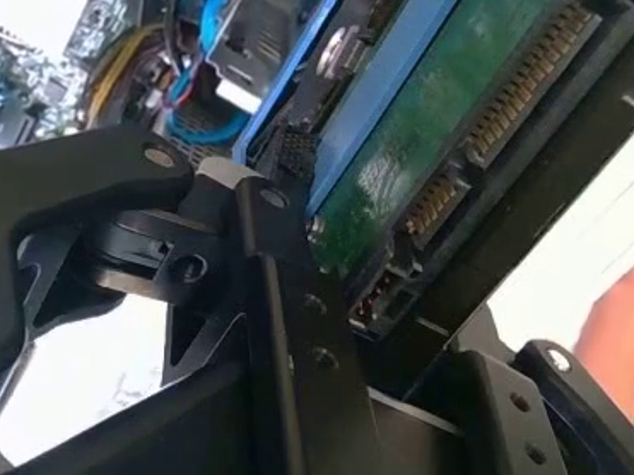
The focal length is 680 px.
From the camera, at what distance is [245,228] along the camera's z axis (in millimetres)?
103

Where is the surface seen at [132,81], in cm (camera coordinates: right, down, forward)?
(-9.1, -7.7, 33.0)

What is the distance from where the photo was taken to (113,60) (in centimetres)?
31.6

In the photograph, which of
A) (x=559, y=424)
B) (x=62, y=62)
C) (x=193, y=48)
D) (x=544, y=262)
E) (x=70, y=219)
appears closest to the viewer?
(x=70, y=219)

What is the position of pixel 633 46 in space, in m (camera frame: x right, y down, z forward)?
(0.040, -0.024, 0.085)

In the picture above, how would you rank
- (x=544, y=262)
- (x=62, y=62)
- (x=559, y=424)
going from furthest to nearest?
(x=544, y=262) > (x=62, y=62) > (x=559, y=424)

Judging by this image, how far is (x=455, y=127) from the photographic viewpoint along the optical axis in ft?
0.33

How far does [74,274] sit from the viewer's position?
0.332ft

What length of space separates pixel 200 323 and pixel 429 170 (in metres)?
0.04

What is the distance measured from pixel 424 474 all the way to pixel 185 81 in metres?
0.26

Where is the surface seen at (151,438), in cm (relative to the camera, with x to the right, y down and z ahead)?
(-1.7, 2.1, 7.0)

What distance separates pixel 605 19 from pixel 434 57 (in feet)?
0.11

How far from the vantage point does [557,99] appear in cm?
8.9

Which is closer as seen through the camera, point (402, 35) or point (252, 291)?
point (252, 291)

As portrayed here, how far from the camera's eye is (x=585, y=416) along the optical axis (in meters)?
0.11

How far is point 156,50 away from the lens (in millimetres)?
329

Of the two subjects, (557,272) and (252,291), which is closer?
(252,291)

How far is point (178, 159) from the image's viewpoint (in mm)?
110

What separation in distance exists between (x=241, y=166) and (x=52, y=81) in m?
0.31

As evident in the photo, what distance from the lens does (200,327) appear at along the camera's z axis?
11.0cm

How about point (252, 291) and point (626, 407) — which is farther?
point (626, 407)
